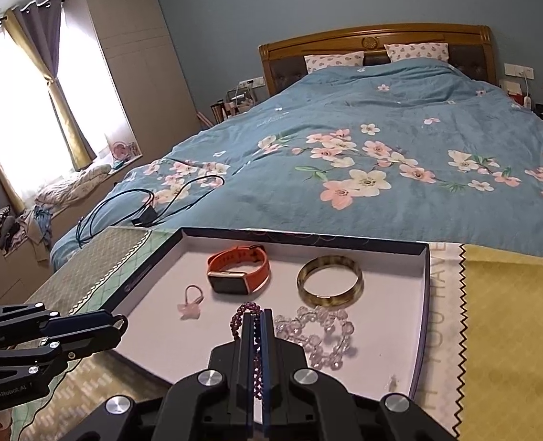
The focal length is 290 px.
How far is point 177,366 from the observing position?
0.728 feet

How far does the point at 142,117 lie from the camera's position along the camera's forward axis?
2.32 metres

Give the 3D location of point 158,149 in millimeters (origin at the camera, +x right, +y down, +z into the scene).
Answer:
(-1028, -672, 2515)

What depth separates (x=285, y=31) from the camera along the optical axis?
6.652ft

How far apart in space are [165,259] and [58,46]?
2.71m

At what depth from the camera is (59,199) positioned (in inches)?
69.55

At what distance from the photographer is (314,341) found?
0.22 meters

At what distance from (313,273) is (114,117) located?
2596 millimetres

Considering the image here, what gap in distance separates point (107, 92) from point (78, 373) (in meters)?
2.58

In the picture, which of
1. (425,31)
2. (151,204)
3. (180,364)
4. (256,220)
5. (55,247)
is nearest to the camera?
(180,364)

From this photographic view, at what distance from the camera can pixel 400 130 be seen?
2.743 feet

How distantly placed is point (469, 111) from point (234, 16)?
2.09 m

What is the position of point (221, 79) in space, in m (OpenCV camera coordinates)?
(-0.449, -1.353, 2.541)

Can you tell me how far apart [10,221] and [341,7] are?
2838 millimetres

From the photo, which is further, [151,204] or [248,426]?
[151,204]

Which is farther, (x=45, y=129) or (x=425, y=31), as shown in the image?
(x=45, y=129)

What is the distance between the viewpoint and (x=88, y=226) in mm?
892

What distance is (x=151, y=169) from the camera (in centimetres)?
111.9

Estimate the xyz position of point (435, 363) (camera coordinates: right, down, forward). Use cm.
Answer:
(12.3, 10.0, 17.2)

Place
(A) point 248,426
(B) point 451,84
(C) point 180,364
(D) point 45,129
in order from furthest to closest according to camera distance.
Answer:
(D) point 45,129, (B) point 451,84, (C) point 180,364, (A) point 248,426

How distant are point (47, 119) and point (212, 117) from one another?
1.62m

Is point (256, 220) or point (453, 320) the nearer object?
point (453, 320)

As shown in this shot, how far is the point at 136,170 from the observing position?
114.2 cm
